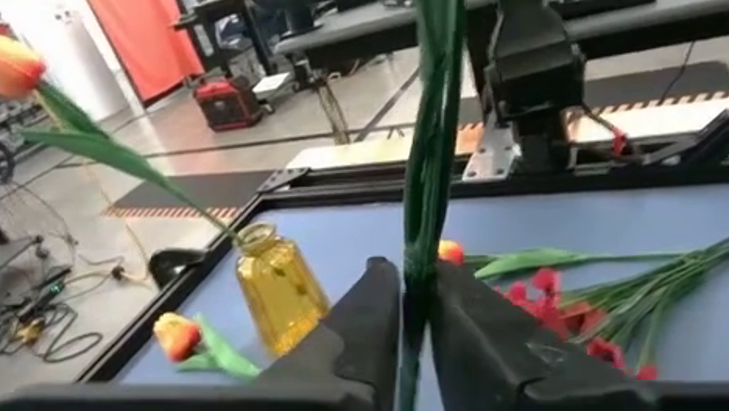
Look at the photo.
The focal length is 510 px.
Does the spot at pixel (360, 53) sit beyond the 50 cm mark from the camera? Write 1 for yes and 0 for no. 1
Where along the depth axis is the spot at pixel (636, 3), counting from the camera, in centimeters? Close to 73 cm.
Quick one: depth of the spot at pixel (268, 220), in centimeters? 66 cm, roughly.
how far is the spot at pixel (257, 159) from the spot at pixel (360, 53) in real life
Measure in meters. Just about 2.60 m.
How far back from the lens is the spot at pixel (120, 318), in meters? It's roughly 2.23 m from the lens.
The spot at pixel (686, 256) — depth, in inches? 15 in.
